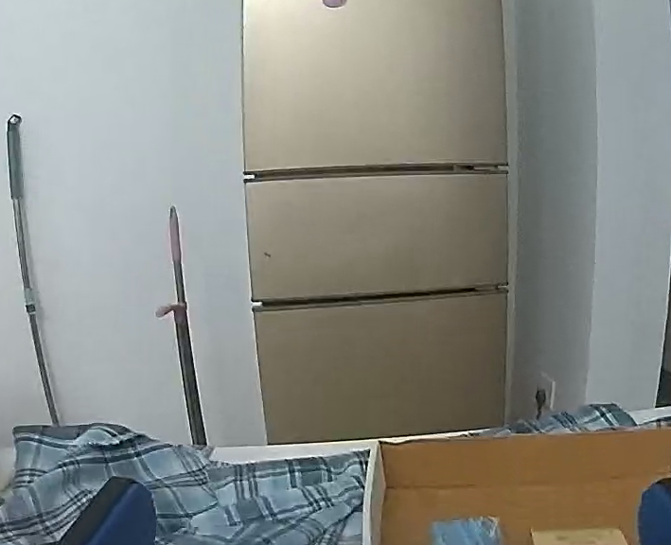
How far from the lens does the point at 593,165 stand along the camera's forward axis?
4.127 feet

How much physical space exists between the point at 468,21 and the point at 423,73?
0.495ft

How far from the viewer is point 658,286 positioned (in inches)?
51.35

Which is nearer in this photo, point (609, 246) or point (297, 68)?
point (297, 68)

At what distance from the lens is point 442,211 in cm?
114.0

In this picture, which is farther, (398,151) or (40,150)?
(40,150)

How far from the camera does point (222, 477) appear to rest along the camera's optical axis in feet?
1.37

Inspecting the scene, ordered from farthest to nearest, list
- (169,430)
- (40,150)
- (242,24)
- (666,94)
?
(169,430) > (40,150) > (666,94) > (242,24)

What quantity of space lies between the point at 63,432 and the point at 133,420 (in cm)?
135.6

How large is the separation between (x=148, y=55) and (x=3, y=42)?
1.586 ft

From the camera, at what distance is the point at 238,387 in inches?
66.42

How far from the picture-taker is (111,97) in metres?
1.51

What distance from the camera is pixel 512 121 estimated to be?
1.66 m

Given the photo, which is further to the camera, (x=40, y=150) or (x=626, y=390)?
(x=40, y=150)

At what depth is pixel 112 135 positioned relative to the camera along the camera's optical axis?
1.53 meters

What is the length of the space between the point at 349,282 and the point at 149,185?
745 millimetres

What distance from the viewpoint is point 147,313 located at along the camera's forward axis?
1624mm

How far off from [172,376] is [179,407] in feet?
0.33

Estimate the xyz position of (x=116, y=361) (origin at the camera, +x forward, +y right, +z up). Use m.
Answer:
(1.635, -0.655, -0.255)

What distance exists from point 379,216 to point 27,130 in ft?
3.62

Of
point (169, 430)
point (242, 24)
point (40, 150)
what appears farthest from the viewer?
point (169, 430)

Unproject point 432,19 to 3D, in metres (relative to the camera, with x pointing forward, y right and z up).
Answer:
(1.074, 0.183, 0.508)

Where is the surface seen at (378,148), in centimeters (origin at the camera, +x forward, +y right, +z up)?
(110.7, 7.9, 24.1)
